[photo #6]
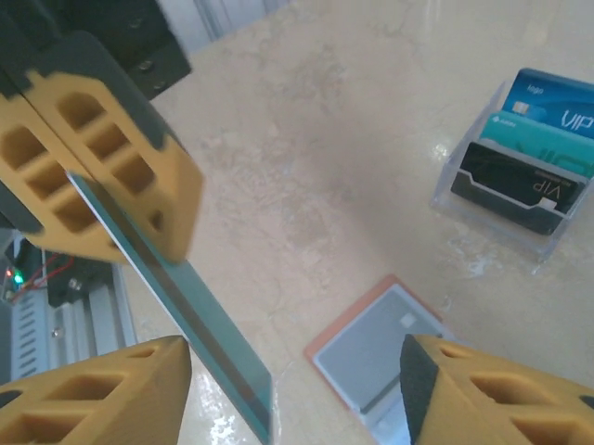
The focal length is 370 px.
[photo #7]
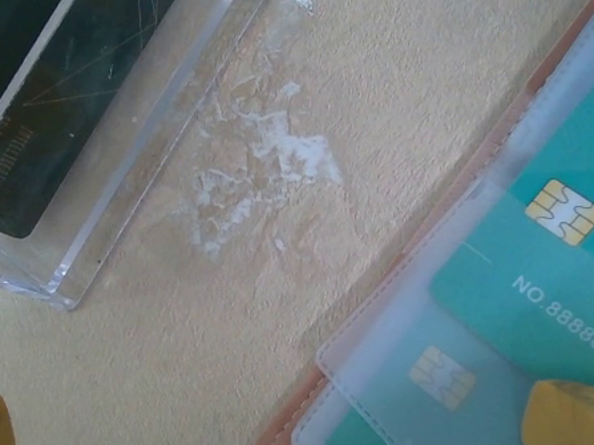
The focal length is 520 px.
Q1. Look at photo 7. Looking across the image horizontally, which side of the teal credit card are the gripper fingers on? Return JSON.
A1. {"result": "left"}

